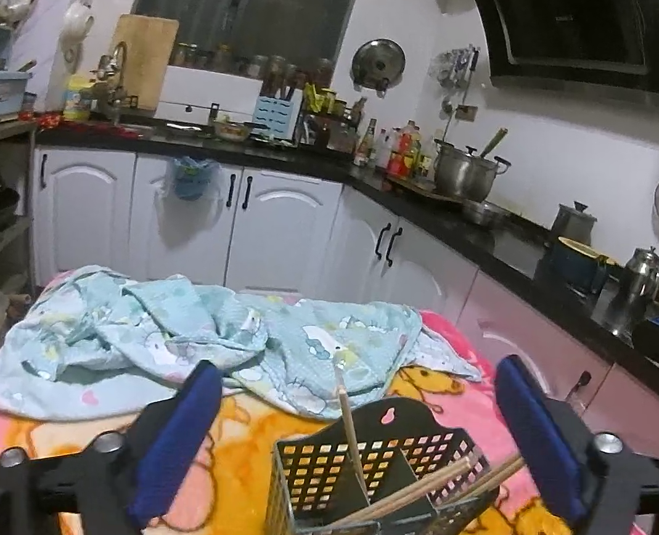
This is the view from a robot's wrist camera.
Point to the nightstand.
I can't see the nightstand here.
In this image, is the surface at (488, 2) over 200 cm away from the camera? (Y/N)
N.
